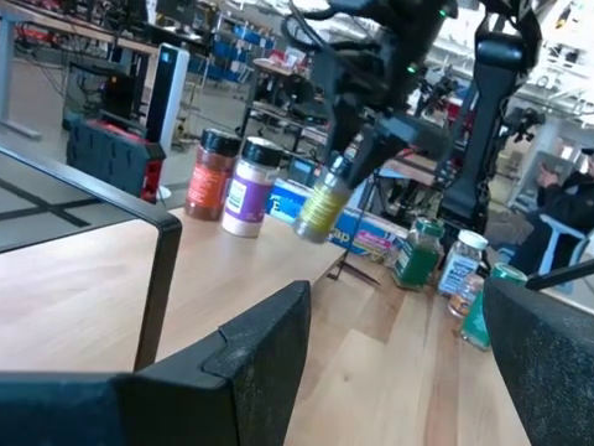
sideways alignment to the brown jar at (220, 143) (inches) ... left by 6.4
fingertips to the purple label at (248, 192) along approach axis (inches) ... 13.5
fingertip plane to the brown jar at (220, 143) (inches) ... 14.0
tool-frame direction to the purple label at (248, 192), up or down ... down
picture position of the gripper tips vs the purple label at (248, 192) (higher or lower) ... lower
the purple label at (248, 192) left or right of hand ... left
